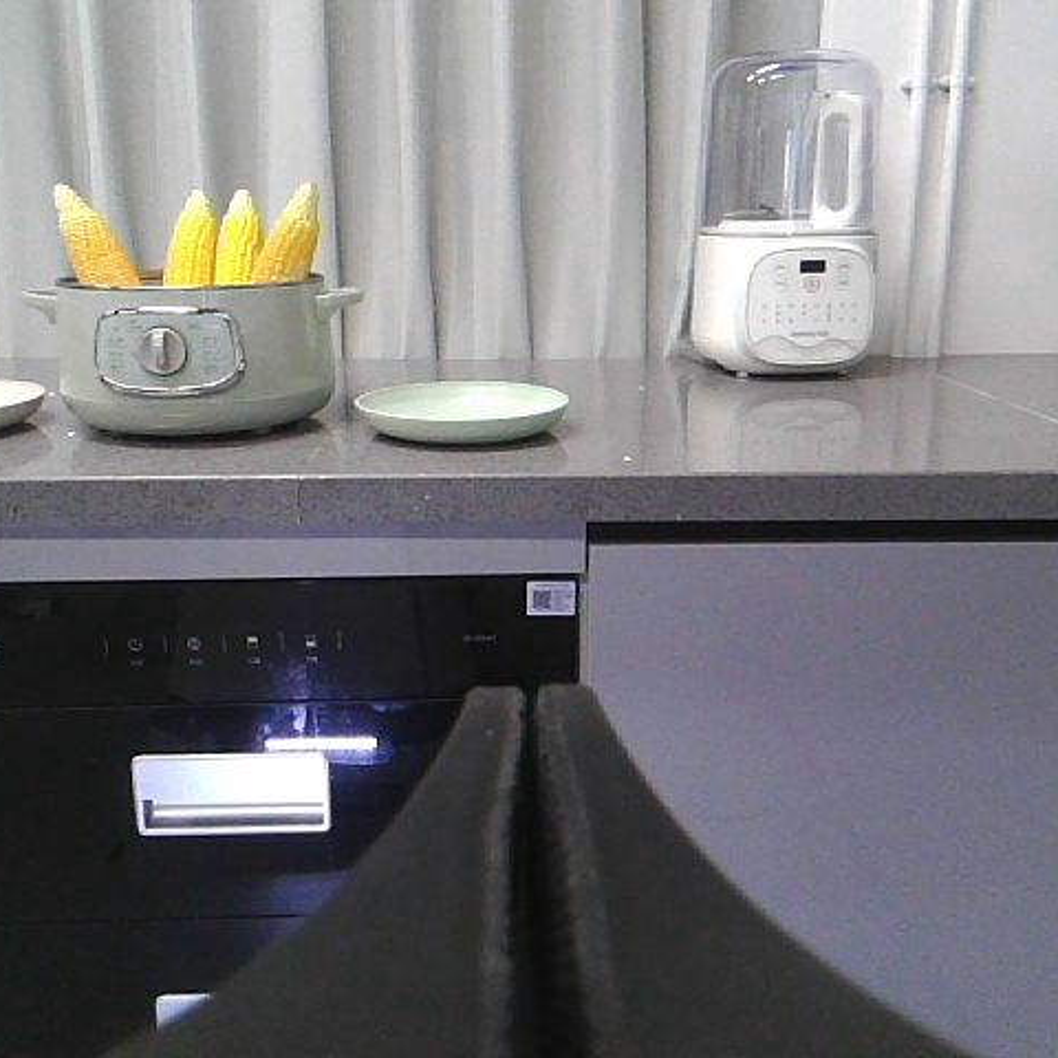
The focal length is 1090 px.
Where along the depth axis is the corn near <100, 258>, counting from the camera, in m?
0.995 m
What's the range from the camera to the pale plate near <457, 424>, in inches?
36.2 in
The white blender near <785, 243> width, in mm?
214 mm
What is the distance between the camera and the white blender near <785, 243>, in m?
1.238 m
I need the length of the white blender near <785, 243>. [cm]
36.2 cm
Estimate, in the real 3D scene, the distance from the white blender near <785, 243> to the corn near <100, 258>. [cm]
72.2 cm
